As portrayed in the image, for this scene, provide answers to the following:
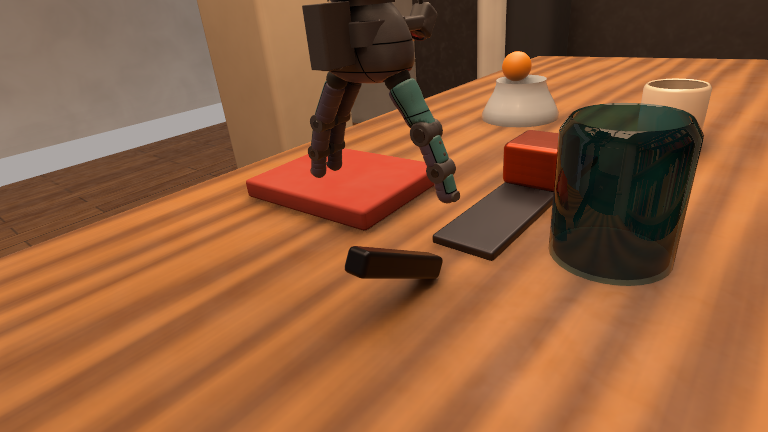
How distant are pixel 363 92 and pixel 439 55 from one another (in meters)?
1.487

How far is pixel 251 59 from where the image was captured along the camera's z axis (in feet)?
4.820

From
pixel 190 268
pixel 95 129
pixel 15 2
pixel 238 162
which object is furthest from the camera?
pixel 95 129

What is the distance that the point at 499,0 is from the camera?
1.790m

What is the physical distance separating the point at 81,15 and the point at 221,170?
225.0cm

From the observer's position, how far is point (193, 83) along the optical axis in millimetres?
4681

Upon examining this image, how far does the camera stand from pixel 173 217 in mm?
497

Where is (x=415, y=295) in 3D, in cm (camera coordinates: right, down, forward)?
(2.3, 5.9, 33.4)

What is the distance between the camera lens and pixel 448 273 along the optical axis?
35.6 centimetres

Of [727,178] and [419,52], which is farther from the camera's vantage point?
[419,52]

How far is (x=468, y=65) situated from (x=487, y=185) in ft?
5.486

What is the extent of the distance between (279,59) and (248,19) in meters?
0.145

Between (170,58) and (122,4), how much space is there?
58.3cm

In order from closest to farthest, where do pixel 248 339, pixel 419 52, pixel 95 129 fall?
pixel 248 339 < pixel 419 52 < pixel 95 129

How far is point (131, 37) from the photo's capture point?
4148mm

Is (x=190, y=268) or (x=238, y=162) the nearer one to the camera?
(x=190, y=268)

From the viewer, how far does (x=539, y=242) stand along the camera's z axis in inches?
15.20

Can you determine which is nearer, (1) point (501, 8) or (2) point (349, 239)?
(2) point (349, 239)

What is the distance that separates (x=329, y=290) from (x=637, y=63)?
1043 millimetres

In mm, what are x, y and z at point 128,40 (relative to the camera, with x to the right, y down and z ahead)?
(-2332, -1602, 4135)

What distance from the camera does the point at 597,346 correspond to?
0.898 feet

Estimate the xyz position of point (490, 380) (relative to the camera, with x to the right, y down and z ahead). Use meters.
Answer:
(0.060, 0.093, 0.257)

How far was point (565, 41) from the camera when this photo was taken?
1.615 metres
